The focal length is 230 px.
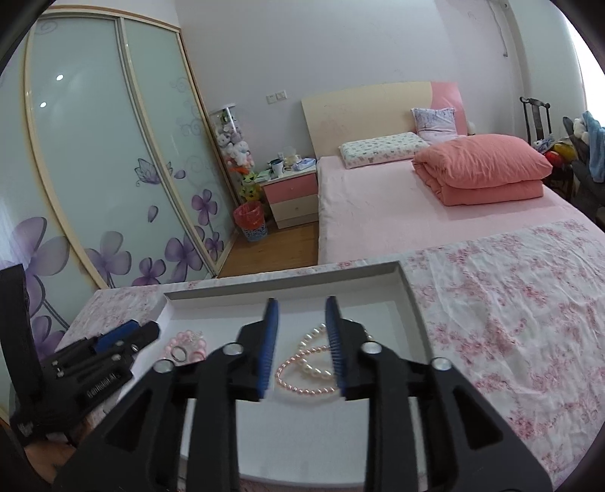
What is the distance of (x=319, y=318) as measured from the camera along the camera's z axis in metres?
0.24

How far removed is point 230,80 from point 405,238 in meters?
1.98

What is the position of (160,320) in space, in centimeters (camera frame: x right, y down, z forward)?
(-20.5, 10.9, 28.1)

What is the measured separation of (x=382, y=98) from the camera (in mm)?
1610

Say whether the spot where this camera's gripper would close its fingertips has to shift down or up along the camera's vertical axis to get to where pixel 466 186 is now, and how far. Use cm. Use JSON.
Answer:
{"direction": "up", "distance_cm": 28.5}

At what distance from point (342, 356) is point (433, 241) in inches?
32.03

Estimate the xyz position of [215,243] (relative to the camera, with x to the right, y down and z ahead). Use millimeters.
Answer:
(-707, -14, 1809)

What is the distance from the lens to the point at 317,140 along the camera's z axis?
1.86 m

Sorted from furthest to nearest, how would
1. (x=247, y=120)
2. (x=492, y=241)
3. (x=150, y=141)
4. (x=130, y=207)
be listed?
(x=247, y=120) > (x=150, y=141) > (x=130, y=207) > (x=492, y=241)

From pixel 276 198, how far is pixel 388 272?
1744 mm

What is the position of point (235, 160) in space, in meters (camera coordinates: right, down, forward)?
(-0.579, -0.738, 1.881)

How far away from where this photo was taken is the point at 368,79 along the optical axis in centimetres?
158.2

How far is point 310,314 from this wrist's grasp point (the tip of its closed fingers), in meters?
0.13

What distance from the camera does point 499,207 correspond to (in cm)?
76.9

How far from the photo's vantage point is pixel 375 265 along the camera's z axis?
24.4 centimetres

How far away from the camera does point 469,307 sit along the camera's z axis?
0.19m

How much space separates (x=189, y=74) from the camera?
154.1 cm

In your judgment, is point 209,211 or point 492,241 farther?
point 209,211

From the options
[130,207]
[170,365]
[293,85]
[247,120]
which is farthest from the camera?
[247,120]

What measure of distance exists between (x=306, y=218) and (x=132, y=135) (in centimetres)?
149.5

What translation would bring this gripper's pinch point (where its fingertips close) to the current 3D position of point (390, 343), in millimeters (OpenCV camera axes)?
(81, 55, 64)

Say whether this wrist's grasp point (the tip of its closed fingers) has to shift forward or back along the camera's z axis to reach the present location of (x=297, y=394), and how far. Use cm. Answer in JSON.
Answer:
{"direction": "forward", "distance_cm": 4.6}

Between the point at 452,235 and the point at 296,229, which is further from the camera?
the point at 296,229

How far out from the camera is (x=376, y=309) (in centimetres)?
23.1

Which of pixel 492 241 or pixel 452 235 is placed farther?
pixel 452 235

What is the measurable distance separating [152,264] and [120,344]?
4.091ft

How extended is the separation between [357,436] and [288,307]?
16.4 cm
